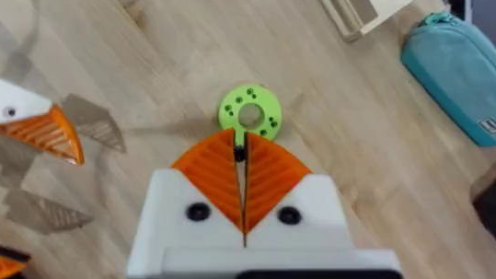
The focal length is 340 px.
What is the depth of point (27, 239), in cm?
44.2
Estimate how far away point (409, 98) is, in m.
0.526
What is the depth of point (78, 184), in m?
0.451
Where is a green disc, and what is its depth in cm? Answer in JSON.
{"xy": [251, 113], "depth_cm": 48.5}
